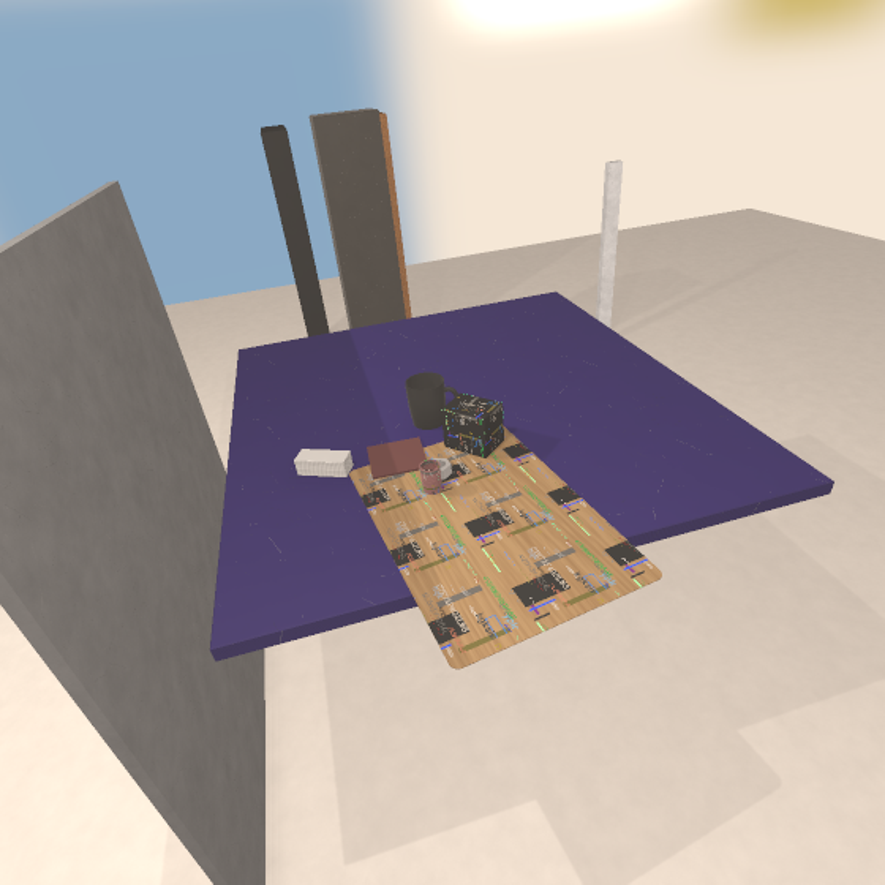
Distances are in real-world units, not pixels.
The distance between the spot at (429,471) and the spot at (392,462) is 135 millimeters.
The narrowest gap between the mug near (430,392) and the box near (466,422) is 26 millimeters.
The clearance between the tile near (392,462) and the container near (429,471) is 47 millimeters.
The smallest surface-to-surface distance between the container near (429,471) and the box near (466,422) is 103 millimeters.
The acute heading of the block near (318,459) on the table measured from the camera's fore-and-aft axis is 75°.
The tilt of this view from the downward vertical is 57°.
